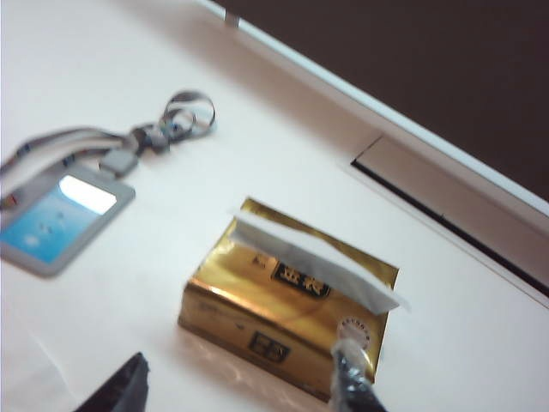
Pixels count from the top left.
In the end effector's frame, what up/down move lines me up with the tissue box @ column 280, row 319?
You'd move 4.4 inches down.
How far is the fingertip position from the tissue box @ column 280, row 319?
I estimate 6.3 inches.
